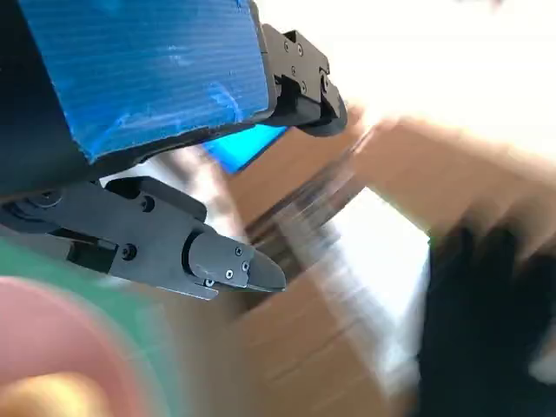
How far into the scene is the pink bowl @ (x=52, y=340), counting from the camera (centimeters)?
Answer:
27.1 centimeters
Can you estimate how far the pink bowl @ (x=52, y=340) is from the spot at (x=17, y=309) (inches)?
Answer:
1.4 inches
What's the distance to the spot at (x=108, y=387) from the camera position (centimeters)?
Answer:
26.9 centimeters
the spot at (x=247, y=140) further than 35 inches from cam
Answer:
Yep
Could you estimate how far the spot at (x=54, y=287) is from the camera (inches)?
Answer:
17.0 inches
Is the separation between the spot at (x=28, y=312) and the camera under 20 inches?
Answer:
Yep
